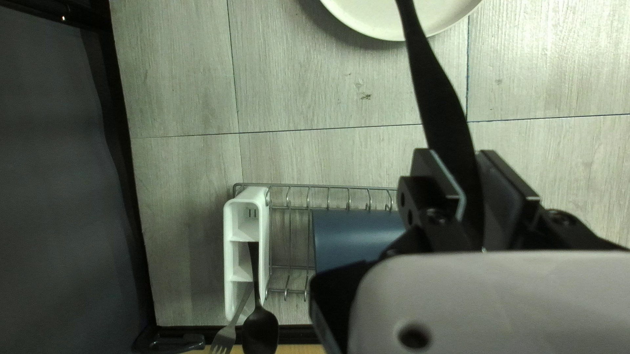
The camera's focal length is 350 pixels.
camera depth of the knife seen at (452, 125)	15.6 centimeters
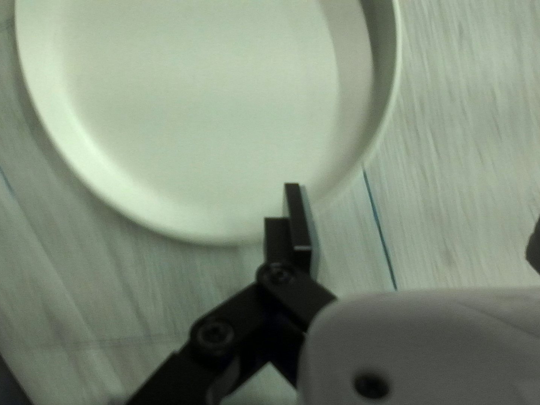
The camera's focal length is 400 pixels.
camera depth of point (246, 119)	27.1 centimeters
